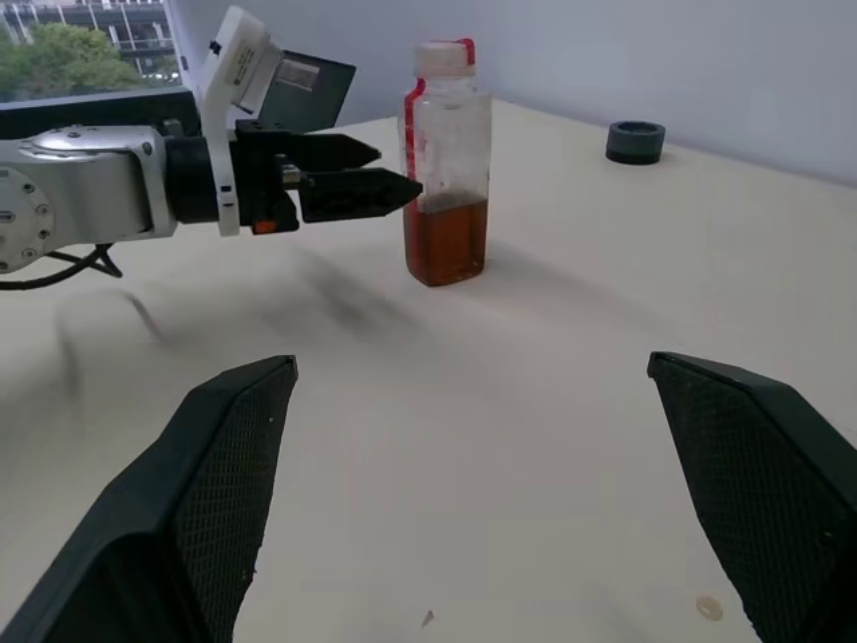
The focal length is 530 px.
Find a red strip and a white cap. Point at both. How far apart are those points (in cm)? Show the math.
Red strip: at (415, 94), depth ~ 32.3 cm
White cap: at (442, 56), depth ~ 32.0 cm
Gap in the image plane ~ 2.8 cm
Depth gap = 32.3 - 32.0 = 0.3 cm
Distance = sqrt(gap in the image plane**2 + depth gap**2) = sqrt(2.8**2 + 0.3**2) = 2.8 cm
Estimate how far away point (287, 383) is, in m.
0.099
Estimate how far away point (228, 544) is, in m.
0.069
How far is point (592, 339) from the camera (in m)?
0.339
